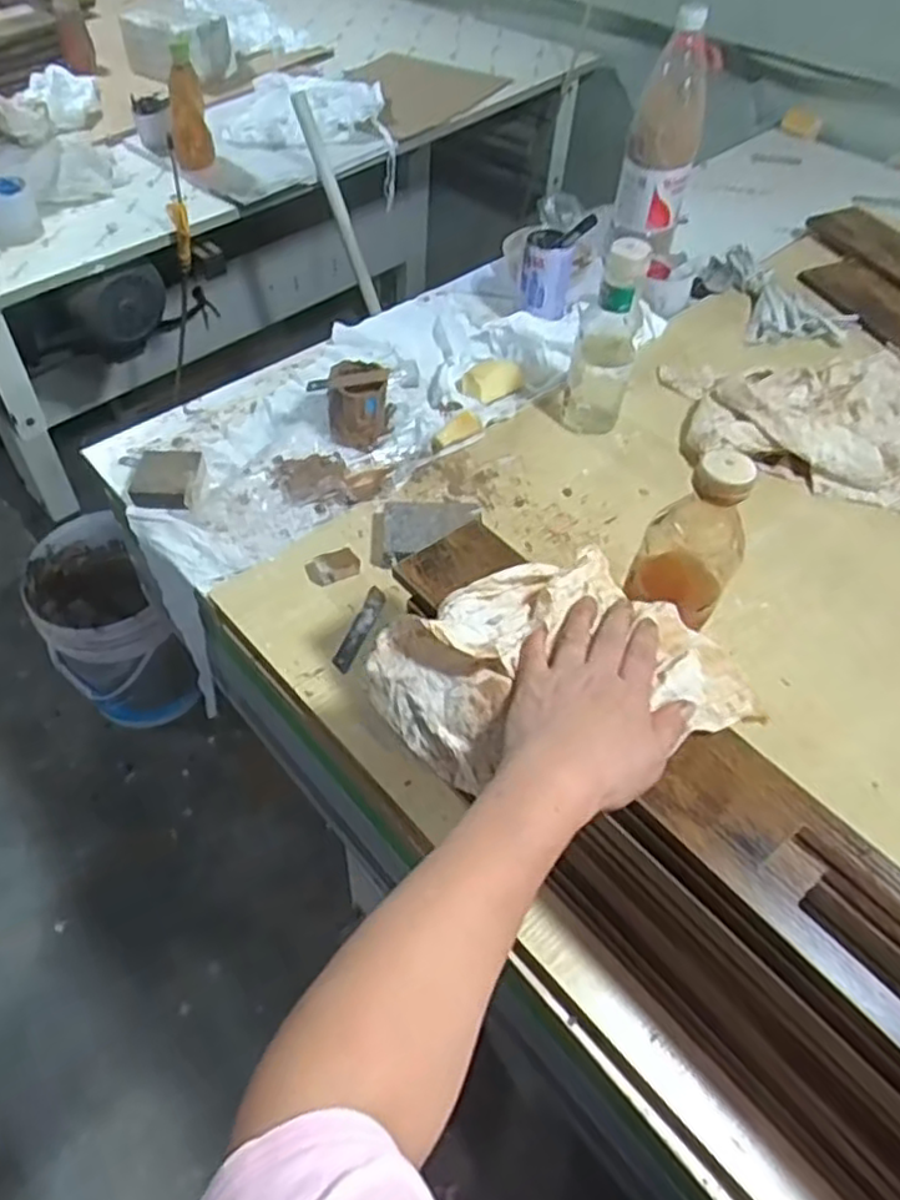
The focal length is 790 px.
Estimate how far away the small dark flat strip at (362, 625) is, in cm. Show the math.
Opposite edges: (383, 591), (338, 671)
True span: about 8.4 cm
Apparent span = sqrt((383 - 338)^2 + (671 - 591)^2) = 92 px
Depth = focal length * true span / apparent span = 790 * 8.4 / 92 = 72.1 cm
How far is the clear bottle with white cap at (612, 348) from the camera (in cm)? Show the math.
Opposite edges: (632, 237), (585, 435)
True span: about 21.3 cm
Apparent span = sqrt((632 - 585)^2 + (435 - 237)^2) = 204 px
Depth = focal length * true span / apparent span = 790 * 21.3 / 204 = 82.5 cm
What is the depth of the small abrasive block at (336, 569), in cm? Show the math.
Opposite edges: (307, 576), (359, 558)
True span: about 5.4 cm
Apparent span = sqrt((359 - 307)^2 + (576 - 558)^2) = 55 px
Depth = focal length * true span / apparent span = 790 * 5.4 / 55 = 77.6 cm
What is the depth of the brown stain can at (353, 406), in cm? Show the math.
Opposite edges: (361, 361), (361, 452)
True span: about 10.3 cm
Apparent span = 452 - 361 = 91 px
Depth = focal length * true span / apparent span = 790 * 10.3 / 91 = 89.4 cm
